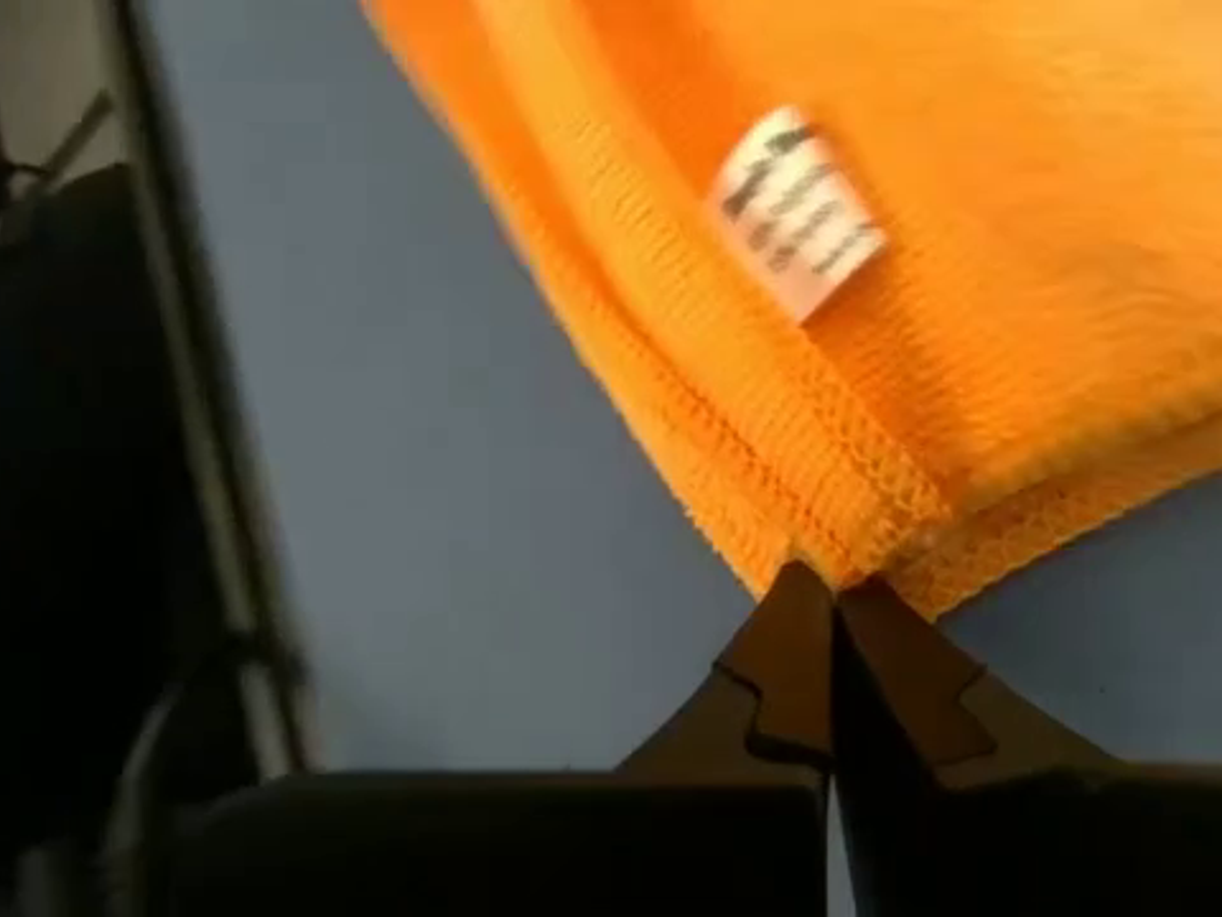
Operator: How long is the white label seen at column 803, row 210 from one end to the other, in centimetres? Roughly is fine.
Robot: about 2 cm
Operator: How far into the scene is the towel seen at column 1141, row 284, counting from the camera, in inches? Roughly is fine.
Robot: about 4 in
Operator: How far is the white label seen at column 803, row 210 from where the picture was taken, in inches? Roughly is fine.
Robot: about 4 in
